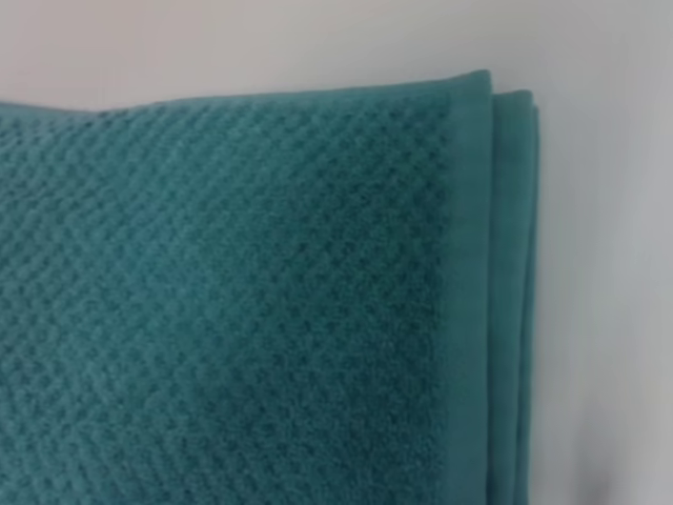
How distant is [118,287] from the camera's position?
226 millimetres

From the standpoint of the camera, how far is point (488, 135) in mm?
223

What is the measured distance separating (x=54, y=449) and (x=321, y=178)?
12.8 centimetres

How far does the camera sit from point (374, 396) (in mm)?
213

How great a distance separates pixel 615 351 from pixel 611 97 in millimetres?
87

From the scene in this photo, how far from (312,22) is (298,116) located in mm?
38

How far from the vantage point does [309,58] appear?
23.9 centimetres

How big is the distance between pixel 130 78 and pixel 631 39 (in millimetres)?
179

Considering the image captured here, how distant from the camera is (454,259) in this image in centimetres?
21.6

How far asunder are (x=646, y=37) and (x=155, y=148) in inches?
6.97

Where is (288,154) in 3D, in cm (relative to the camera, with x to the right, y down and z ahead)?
(-1.1, -3.2, 22.6)

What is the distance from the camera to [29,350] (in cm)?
22.7

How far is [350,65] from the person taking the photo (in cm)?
23.7

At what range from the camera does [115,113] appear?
0.783 ft

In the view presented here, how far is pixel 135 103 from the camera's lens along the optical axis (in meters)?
0.242

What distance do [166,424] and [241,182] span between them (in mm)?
85

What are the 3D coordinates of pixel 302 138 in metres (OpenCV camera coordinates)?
(-0.006, -0.038, 0.227)

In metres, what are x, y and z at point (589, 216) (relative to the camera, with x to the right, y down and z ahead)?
(0.092, -0.010, 0.223)
